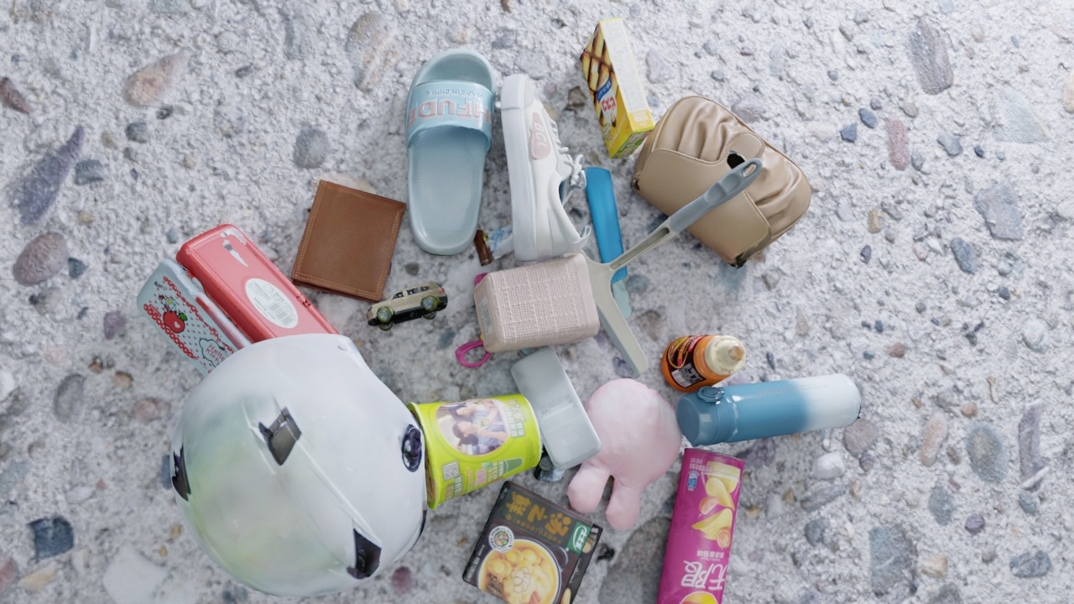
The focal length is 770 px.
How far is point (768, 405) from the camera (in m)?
0.836
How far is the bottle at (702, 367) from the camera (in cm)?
84.4
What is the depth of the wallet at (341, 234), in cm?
85.5
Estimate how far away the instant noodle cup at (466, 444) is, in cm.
80.9
